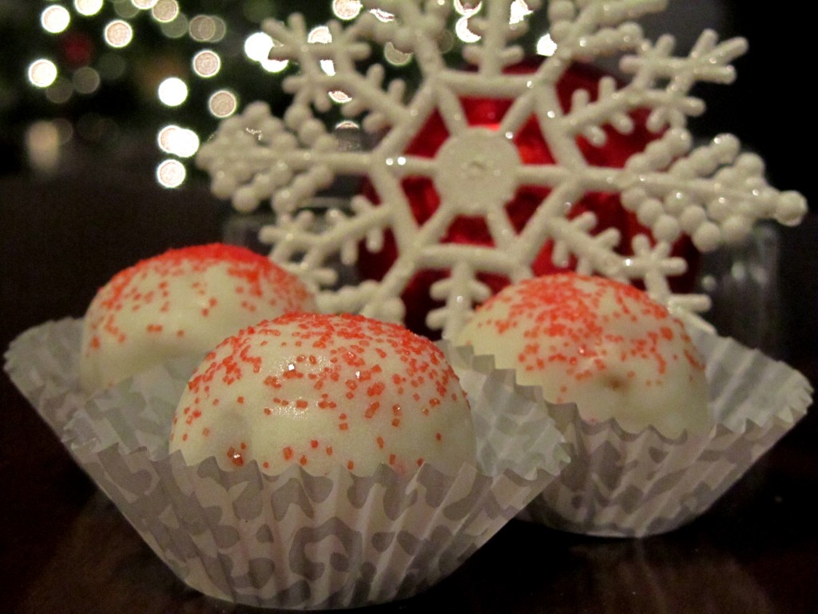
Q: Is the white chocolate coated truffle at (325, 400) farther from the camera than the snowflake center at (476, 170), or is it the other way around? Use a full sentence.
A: Of the white chocolate coated truffle at (325, 400) and the snowflake center at (476, 170), the one sitting further away is the snowflake center.
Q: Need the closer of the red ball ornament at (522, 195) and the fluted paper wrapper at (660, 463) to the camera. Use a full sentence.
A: Of the red ball ornament at (522, 195) and the fluted paper wrapper at (660, 463), the camera is closer to the fluted paper wrapper.
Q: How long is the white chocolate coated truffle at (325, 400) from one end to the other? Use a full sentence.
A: In real life, the white chocolate coated truffle at (325, 400) is about 0.036 meters long.
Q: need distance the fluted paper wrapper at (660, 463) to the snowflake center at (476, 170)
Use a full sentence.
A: The estimated distance from the snowflake center at (476, 170) to the fluted paper wrapper at (660, 463) is 0.070 meters.
